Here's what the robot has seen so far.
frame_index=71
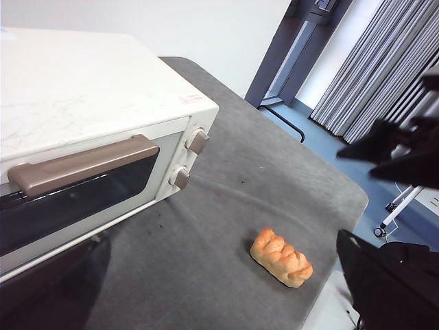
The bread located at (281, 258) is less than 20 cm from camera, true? no
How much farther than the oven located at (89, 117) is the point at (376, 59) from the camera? 264.7 cm
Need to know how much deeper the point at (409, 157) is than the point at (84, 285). 20.8 cm
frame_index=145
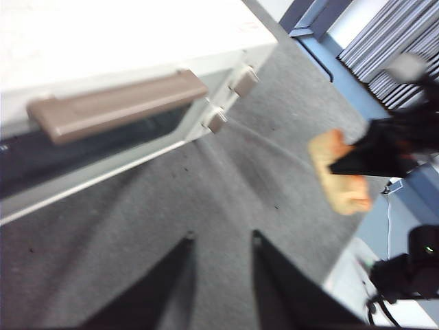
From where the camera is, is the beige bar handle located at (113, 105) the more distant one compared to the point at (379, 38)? no
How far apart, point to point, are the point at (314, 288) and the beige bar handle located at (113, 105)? 17.0 cm
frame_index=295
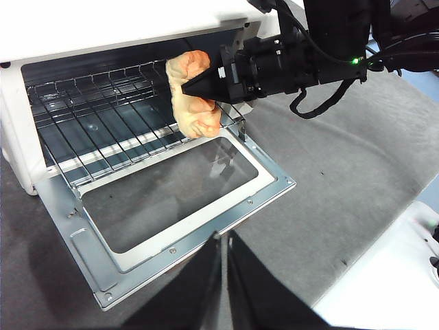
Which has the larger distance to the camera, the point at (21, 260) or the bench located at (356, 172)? the bench located at (356, 172)
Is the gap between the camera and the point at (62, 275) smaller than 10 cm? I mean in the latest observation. no
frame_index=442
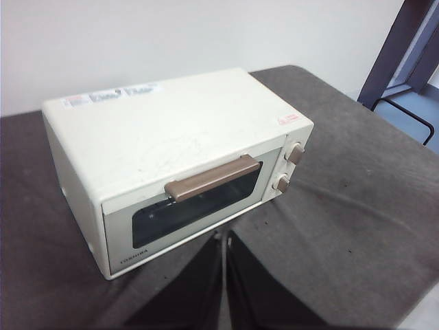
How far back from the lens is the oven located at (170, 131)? 42.6 cm
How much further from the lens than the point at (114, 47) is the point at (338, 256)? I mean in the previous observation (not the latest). 16.1 cm
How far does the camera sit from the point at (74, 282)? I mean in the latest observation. 46.0 cm
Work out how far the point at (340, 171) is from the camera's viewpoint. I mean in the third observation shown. 55.6 cm
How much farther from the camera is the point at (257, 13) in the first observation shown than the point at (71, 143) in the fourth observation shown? 94.1 cm
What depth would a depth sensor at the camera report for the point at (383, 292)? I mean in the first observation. 8.9 cm
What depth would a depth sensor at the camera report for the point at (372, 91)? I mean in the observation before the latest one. 77.5 cm
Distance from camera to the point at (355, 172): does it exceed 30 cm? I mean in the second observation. yes
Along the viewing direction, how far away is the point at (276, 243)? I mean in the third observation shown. 42.7 cm
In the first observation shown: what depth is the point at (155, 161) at 41.4 cm
